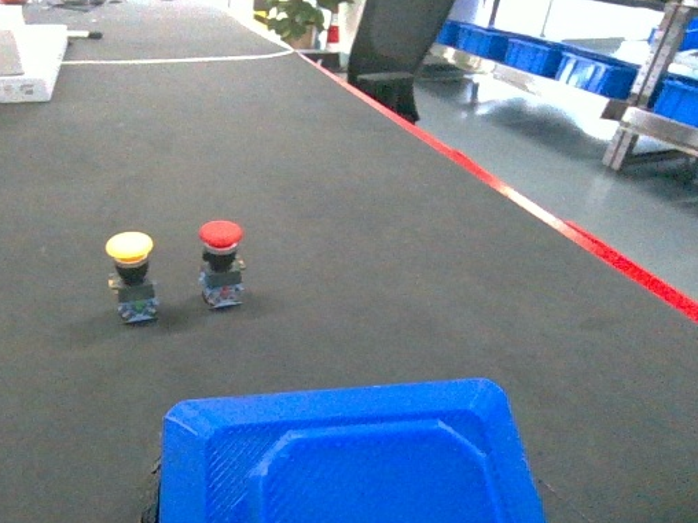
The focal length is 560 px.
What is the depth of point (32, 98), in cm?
103.6
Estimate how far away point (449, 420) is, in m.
0.071
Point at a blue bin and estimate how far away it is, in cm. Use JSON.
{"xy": [348, 511], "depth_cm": 6.6}
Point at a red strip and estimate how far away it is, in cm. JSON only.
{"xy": [568, 229], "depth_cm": 69.9}
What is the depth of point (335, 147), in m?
0.912
